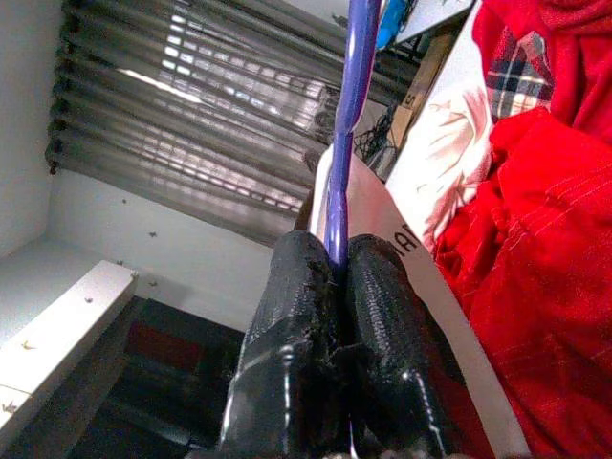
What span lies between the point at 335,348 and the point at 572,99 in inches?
13.30

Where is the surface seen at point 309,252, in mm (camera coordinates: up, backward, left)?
(-6, -82, -1)

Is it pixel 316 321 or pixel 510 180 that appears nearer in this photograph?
pixel 316 321

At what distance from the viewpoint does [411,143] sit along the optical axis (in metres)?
0.465

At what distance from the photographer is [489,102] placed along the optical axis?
404mm

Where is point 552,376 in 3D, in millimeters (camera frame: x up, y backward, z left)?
(-91, -234, -150)

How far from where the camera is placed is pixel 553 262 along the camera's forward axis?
227mm

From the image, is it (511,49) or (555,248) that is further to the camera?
(511,49)

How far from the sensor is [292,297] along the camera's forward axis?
0.066 m

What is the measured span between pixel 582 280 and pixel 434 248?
0.222 m

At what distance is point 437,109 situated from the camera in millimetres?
431

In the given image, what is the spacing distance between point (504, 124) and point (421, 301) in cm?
34.8

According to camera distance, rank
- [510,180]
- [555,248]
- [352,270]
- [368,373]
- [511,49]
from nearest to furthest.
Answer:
[368,373] < [352,270] < [555,248] < [510,180] < [511,49]

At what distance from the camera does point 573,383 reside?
0.735 ft

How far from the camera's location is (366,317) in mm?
66

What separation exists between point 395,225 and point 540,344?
0.545 feet

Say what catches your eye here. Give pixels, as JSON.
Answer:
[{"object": "purple hanger", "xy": [352, 86]}]

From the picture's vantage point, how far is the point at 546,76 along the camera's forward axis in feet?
1.100
